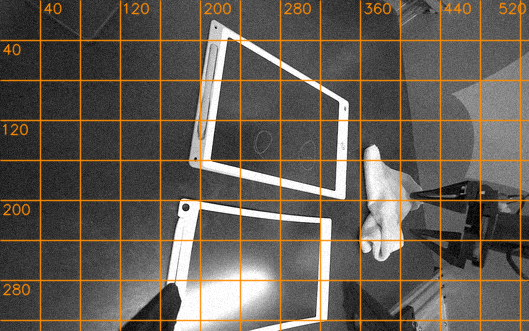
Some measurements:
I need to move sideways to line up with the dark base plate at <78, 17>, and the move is 18 cm left.
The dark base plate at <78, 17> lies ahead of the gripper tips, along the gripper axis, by 16 cm.
